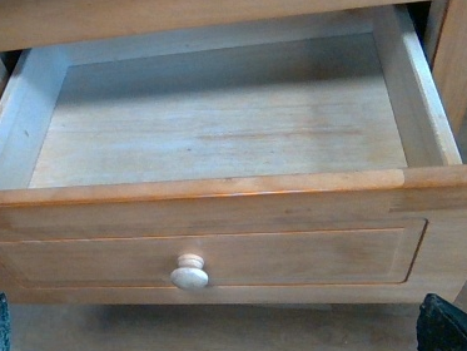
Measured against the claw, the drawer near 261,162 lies right.
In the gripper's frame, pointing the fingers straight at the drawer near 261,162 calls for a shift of 0.075 meters right and 0.121 meters down.
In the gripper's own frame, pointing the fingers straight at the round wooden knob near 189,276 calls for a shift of 0.008 meters right and 0.141 meters down.
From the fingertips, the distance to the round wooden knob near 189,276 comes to 0.230 meters.
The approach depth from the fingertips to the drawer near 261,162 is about 0.310 meters.
